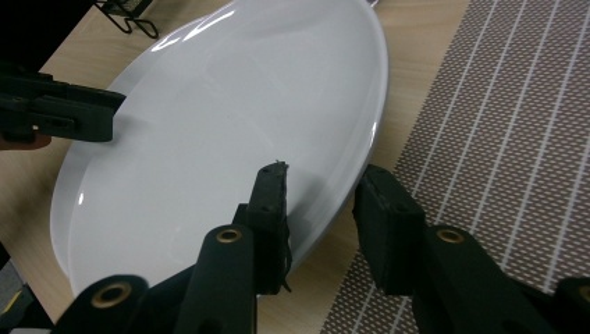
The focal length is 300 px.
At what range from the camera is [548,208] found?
11.0 cm

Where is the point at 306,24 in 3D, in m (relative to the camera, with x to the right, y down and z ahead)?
(0.007, -0.077, 0.163)

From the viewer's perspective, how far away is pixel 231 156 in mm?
168

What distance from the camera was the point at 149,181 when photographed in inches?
7.28

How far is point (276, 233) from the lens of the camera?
0.072 metres

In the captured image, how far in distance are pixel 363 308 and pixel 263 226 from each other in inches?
2.92

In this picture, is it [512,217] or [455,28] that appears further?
[455,28]

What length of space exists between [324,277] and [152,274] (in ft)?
0.260

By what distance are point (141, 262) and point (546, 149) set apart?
0.186m

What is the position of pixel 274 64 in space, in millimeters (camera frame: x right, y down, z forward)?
(-11, -58, 171)

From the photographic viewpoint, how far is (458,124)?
0.137 m

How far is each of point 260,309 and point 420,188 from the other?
90 mm

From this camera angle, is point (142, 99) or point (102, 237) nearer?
point (102, 237)

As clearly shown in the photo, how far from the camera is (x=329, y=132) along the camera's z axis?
0.120 meters

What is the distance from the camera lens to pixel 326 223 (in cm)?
8.7

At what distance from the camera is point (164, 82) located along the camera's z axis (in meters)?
0.215

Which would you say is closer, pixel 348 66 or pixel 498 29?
pixel 348 66

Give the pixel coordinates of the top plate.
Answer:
(230, 117)
